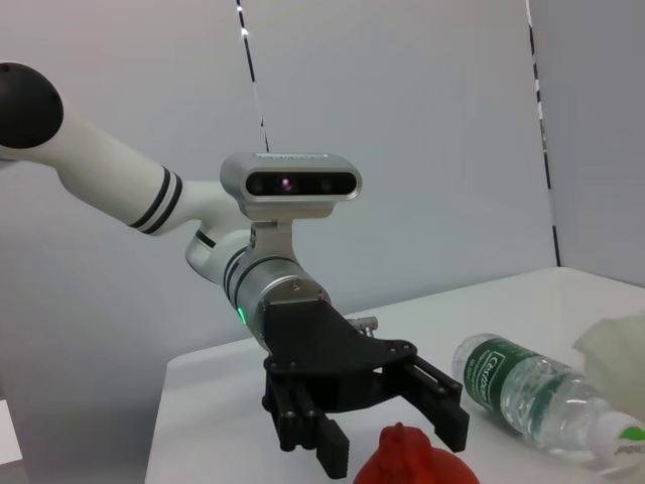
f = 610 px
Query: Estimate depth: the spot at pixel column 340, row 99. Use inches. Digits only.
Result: 33.9
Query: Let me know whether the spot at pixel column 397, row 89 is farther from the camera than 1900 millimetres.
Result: no
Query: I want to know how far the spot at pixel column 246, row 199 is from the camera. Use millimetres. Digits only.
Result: 385
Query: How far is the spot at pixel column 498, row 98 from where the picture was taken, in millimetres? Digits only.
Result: 889
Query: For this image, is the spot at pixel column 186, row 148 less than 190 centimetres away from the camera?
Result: yes
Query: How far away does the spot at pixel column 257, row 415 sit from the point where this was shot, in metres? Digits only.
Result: 0.599
